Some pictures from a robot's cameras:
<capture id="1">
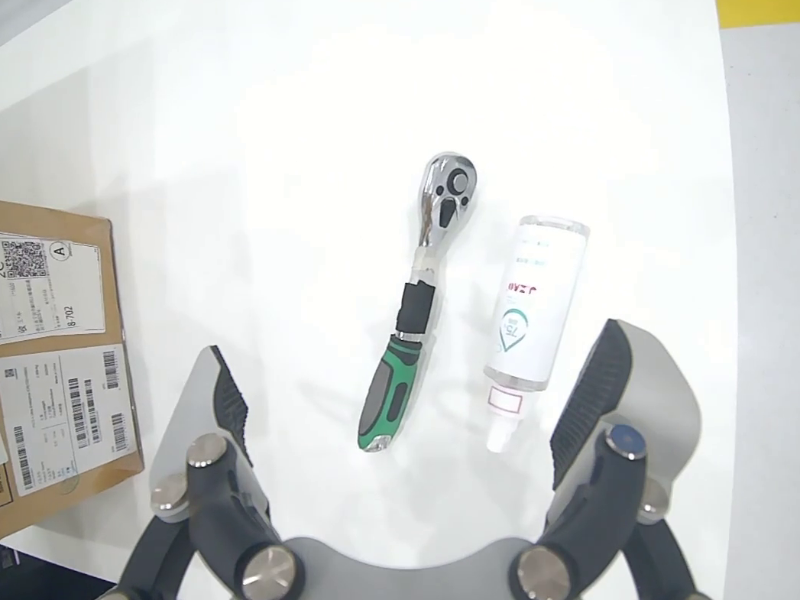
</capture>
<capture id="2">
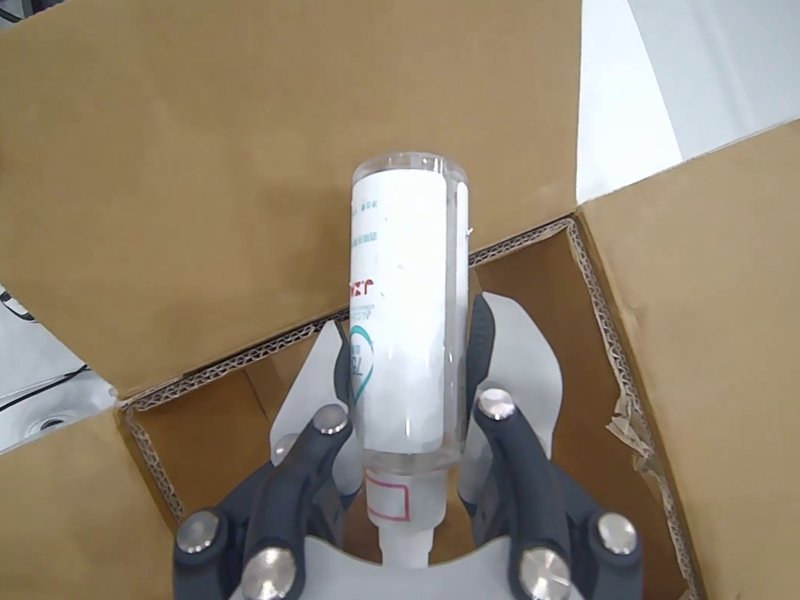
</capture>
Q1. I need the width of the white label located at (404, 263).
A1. The width across the white label located at (404, 263) works out to 2.8 cm.

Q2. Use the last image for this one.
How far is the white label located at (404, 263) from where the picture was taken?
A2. The depth of the white label located at (404, 263) is 10.2 cm.

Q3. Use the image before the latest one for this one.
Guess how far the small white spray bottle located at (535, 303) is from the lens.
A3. Seen from the camera, the small white spray bottle located at (535, 303) lies at a depth of 20.5 cm.

